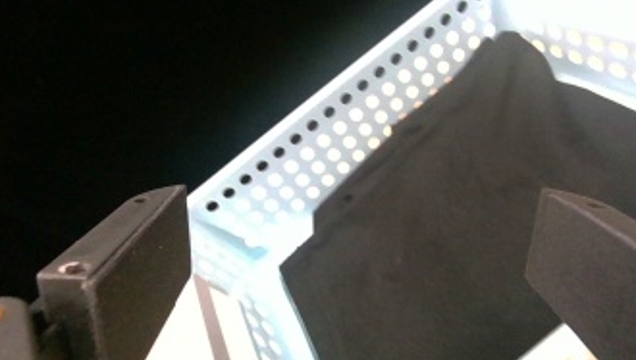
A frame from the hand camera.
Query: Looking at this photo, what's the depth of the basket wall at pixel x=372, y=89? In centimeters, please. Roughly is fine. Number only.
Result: 30
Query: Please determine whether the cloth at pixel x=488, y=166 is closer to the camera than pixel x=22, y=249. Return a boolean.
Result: True
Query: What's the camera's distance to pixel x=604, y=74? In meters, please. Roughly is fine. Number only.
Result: 0.26
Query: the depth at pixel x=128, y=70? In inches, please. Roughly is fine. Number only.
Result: 33
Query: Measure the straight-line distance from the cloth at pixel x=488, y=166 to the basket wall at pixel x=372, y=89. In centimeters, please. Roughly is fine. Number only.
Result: 10
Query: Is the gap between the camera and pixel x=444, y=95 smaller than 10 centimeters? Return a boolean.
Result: False
